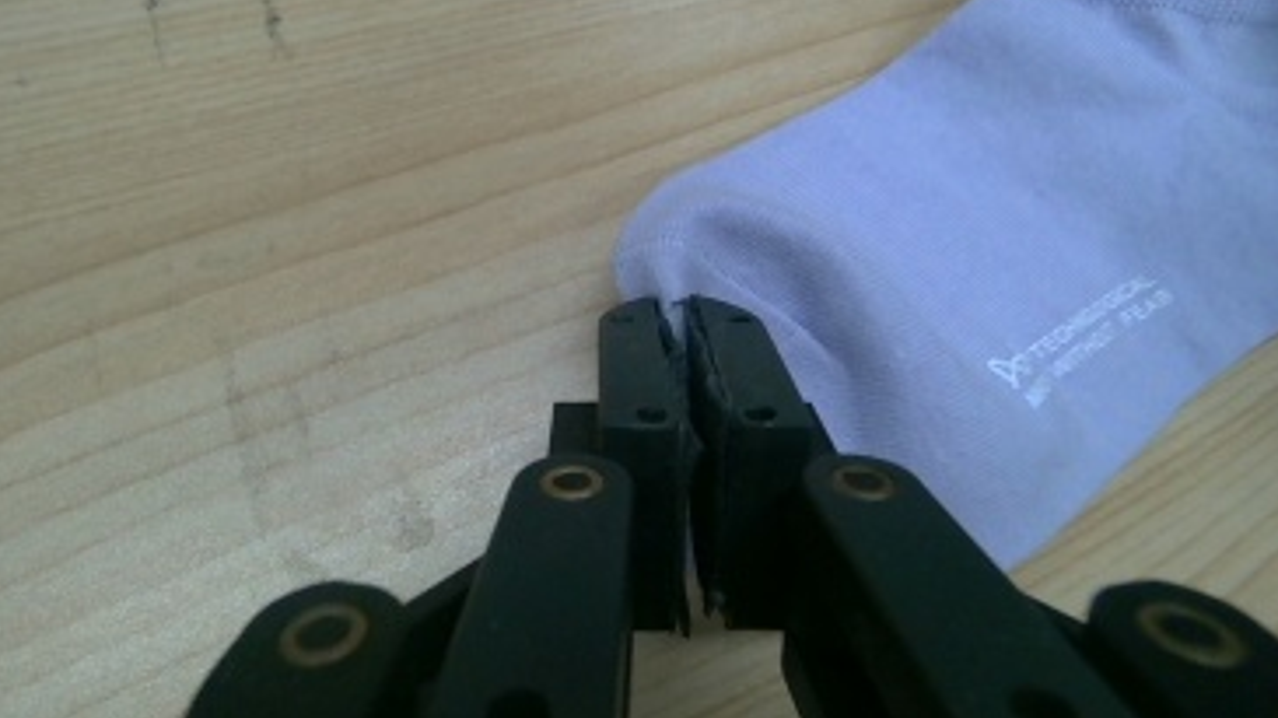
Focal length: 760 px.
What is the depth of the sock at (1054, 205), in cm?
13.7
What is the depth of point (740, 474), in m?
0.077
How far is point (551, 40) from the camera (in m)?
0.151
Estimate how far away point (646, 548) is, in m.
0.078
